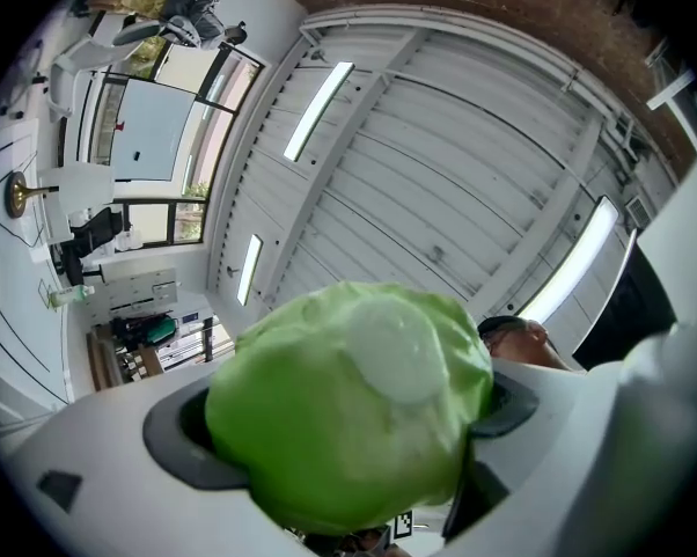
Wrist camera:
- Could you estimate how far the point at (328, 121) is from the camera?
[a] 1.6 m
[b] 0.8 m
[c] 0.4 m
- a
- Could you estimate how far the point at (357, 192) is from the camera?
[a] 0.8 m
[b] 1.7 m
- b
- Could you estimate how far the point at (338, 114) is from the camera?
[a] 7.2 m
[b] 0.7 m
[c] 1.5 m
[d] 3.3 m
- c
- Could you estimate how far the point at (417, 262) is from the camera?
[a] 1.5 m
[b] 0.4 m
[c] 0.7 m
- a
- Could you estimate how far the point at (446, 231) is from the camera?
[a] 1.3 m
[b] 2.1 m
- a
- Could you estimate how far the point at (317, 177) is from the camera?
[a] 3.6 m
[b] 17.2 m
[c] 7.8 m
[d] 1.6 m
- d
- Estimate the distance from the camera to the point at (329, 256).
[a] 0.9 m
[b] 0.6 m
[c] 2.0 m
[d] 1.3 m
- c
